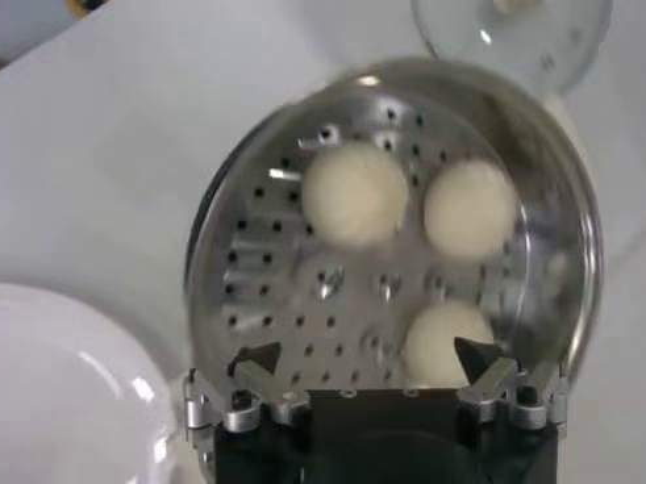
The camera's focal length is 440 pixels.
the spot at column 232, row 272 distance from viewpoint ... 30.9 centimeters.
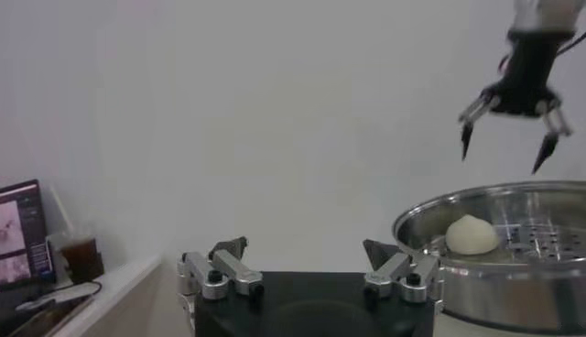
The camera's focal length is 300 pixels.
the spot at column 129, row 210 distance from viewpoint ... 72.1 centimeters.
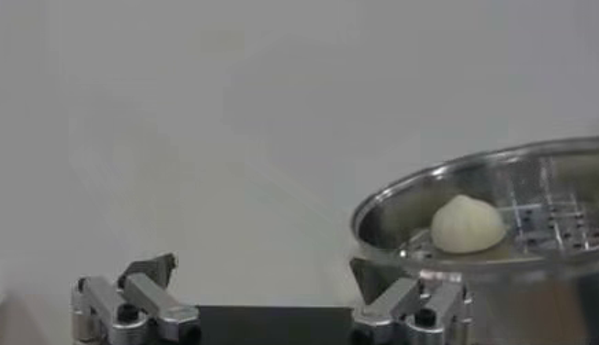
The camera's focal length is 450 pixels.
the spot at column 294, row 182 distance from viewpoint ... 69.6 centimeters.
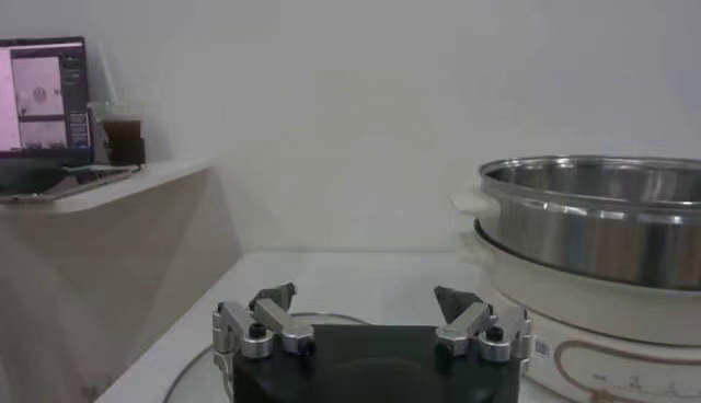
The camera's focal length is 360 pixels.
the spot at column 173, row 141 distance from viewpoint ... 76.7 centimeters.
